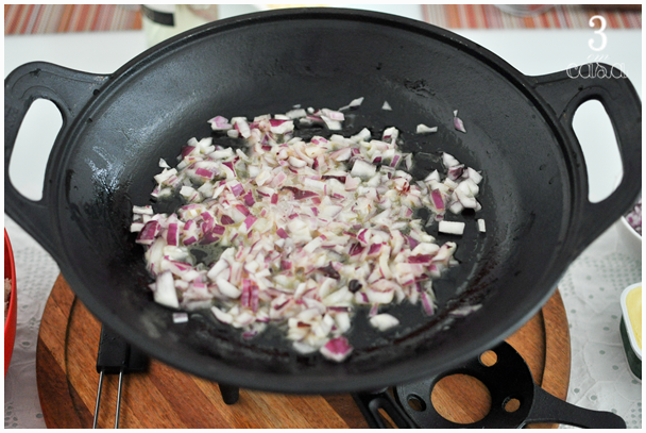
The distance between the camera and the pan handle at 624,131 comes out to 489 mm.
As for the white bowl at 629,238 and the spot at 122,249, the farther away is the white bowl at 629,238.
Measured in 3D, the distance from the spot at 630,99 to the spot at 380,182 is 154 mm.
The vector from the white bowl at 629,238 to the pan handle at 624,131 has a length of 144 mm.
